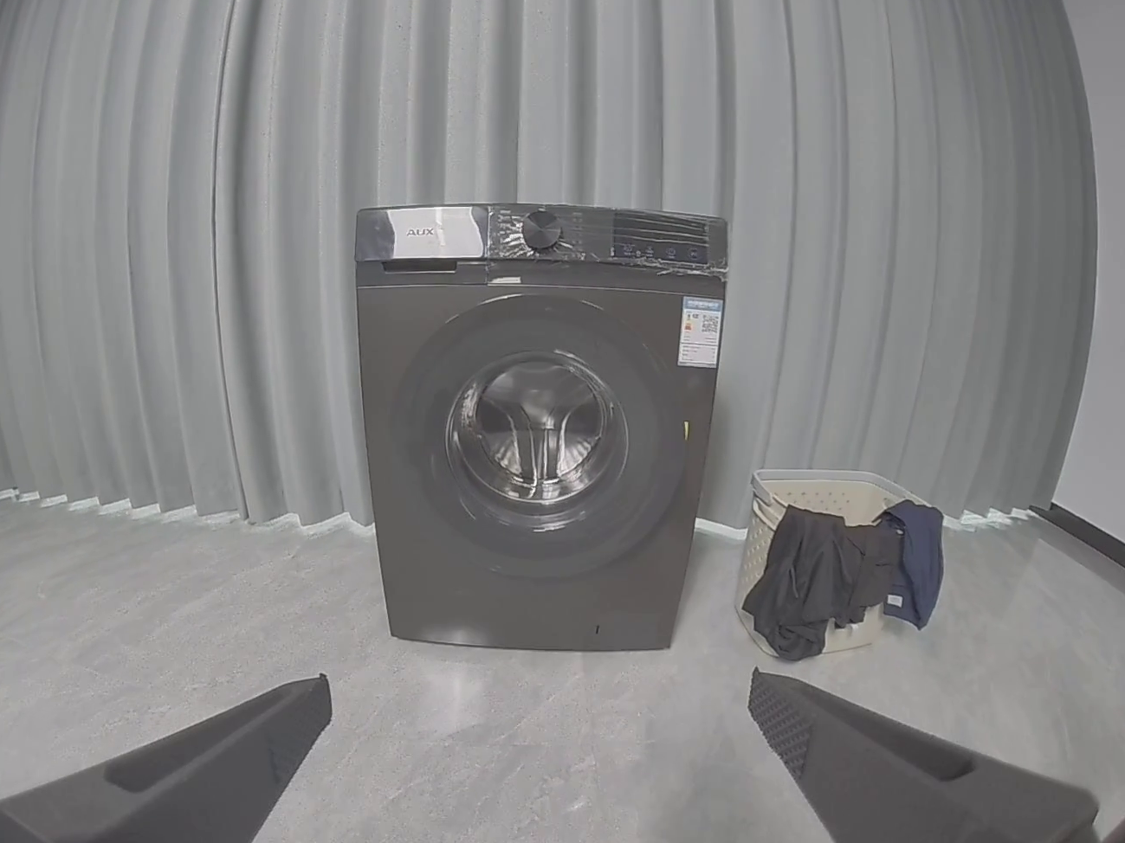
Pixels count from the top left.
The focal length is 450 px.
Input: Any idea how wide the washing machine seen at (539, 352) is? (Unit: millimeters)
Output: about 589 millimeters
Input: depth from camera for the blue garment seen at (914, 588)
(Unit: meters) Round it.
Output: about 0.71 meters
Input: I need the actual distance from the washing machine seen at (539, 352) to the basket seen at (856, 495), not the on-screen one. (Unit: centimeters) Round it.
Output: about 90 centimeters
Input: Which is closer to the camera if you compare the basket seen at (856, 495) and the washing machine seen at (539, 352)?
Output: the washing machine
